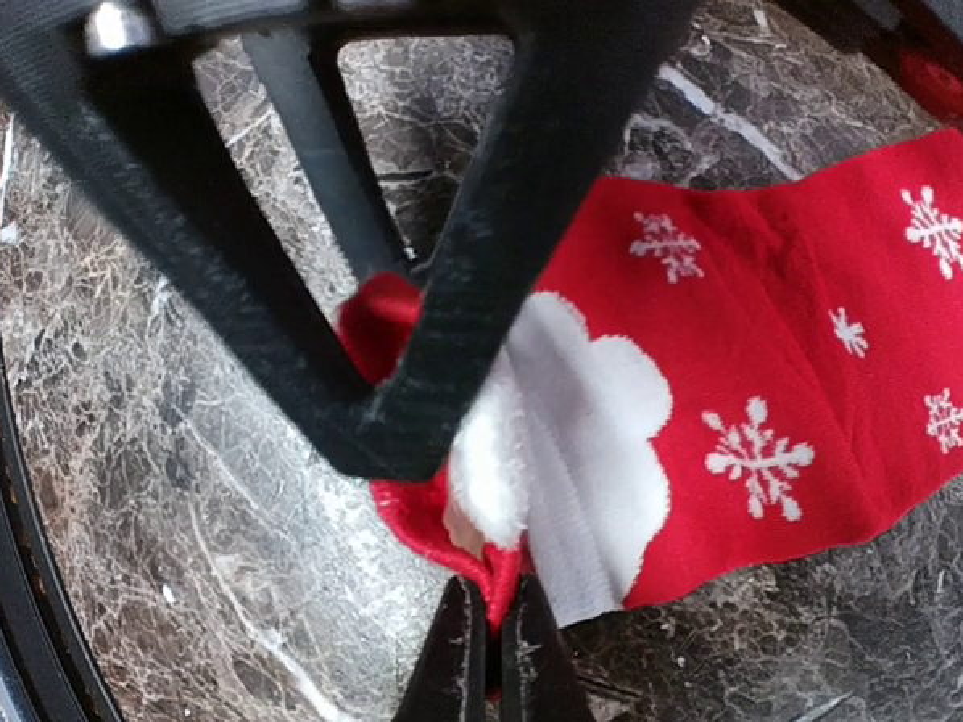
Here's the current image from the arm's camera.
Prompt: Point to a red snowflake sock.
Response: x=760, y=371

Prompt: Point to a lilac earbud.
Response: No lilac earbud in this image

